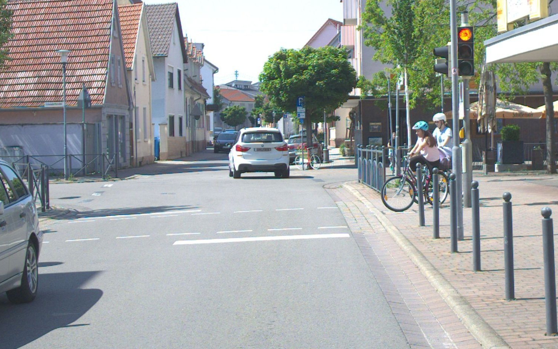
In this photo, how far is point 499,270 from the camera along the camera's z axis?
42.5 ft

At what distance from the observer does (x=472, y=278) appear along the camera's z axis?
493 inches

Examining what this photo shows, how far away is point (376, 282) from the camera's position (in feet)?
42.0

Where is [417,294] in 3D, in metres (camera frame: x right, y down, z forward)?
(1.29, 1.12, 12.03)

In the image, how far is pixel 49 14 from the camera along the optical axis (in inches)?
2222

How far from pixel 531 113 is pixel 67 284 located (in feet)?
119

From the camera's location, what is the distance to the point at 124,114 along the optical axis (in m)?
55.6

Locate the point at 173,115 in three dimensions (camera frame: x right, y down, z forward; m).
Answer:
(-5.94, -3.29, 72.62)

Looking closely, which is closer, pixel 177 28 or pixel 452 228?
pixel 452 228

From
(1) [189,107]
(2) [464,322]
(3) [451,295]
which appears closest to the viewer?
(2) [464,322]

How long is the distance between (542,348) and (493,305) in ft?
6.52

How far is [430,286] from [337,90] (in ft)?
131

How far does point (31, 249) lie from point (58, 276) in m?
2.83

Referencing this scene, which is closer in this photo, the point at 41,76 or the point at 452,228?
the point at 452,228

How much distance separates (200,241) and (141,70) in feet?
141

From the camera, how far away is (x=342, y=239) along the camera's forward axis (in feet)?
56.5

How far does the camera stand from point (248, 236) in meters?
18.2

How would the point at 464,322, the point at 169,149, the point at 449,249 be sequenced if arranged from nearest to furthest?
the point at 464,322
the point at 449,249
the point at 169,149

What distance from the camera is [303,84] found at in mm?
52105

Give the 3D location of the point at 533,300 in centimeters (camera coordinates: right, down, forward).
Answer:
(215, 106, 1083)

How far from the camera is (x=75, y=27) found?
182 feet

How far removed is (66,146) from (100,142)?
162 centimetres

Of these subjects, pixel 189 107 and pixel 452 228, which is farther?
pixel 189 107
